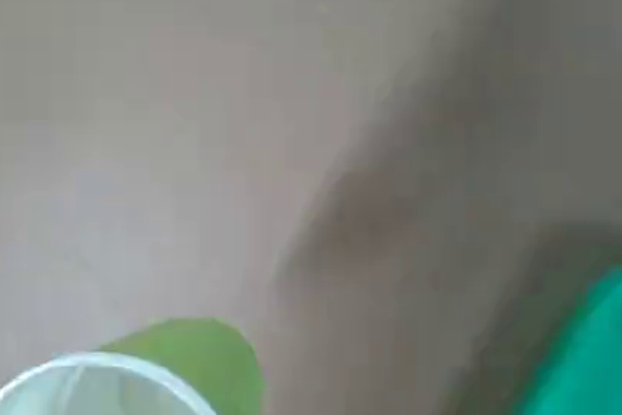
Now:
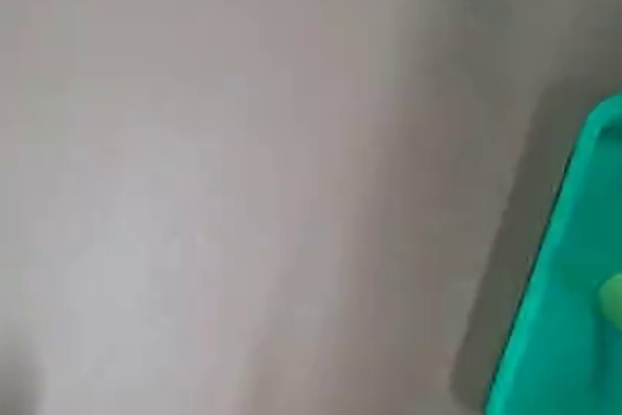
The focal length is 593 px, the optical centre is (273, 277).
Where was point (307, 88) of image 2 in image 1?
[168, 140]
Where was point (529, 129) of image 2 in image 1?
[485, 276]
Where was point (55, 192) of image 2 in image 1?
out of view
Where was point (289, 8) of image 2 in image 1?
[163, 15]
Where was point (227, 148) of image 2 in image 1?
[35, 200]
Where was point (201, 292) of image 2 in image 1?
out of view
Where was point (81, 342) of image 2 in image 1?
out of view
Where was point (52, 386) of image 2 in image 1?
out of view
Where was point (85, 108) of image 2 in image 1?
out of view
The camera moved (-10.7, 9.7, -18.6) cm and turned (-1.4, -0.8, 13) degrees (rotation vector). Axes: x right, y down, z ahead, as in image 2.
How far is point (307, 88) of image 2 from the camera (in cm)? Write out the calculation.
Match in image 1: (168, 140)
Lens distortion: small
With the camera's turn undone = (168, 140) rotated by (1.4, 0.8, -13) degrees = (146, 152)
Parallax in x = 146 - 307 = -161 px
Pixels from centre = 146 - 273 = -127 px
Depth = (focal length * move right - pixels from centre * move ahead) / parallax = (593 * (-10.7) - (-127) * (-18.6)) / (-161) = (-6345.1 - 2362.2) / (-161) = -8707.3 / (-161) = 54.1 cm
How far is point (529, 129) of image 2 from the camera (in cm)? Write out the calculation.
Match in image 1: (485, 276)
Lens distortion: small
With the camera's turn undone = (485, 276) rotated by (1.4, 0.8, -13) degrees = (487, 213)
Parallax in y = 213 - 129 = 84 px
Pixels from centre = 213 - 277 = -64 px
Depth = (focal length * move down - pixels from centre * move ahead) / parallax = (593 * 9.7 - (-64) * (-18.6)) / 84 = (5752.1 - 1190.4) / 84 = 4561.7 / 84 = 54.3 cm
